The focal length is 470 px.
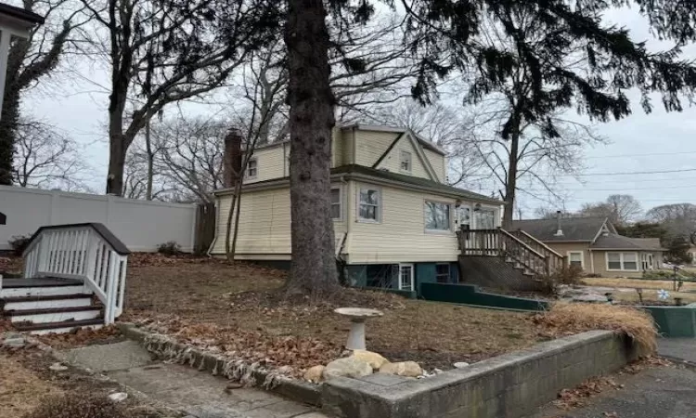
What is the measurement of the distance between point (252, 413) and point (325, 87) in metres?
6.31

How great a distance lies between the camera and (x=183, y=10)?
8.81 metres

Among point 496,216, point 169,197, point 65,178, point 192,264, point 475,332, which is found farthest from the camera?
point 169,197

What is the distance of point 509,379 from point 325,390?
1678 mm

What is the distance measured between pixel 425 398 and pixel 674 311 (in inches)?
309

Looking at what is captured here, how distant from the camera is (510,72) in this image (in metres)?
7.70

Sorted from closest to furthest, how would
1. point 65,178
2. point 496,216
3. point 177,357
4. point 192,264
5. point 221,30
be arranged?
1. point 177,357
2. point 221,30
3. point 192,264
4. point 496,216
5. point 65,178

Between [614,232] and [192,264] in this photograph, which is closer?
[192,264]

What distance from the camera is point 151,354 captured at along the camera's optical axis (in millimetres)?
5059

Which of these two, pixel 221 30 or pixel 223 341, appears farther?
pixel 221 30

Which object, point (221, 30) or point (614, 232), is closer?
point (221, 30)

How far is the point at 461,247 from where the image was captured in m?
18.4

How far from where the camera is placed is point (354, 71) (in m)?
9.80

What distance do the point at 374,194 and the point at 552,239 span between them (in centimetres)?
2737

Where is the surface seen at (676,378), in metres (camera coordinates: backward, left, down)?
(-5.86, -4.05, 2.09)

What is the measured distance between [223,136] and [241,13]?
23.3 meters

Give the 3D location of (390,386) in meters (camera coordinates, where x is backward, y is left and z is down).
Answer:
(-3.23, -0.29, 1.21)

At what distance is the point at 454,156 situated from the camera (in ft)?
105

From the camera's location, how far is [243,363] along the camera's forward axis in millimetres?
4199

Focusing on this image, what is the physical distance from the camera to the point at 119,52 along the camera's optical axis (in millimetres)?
17031

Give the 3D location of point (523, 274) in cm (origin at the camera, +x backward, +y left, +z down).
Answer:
(-1530, -567, 211)

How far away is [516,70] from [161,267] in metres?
10.4

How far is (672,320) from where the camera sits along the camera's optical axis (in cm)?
874
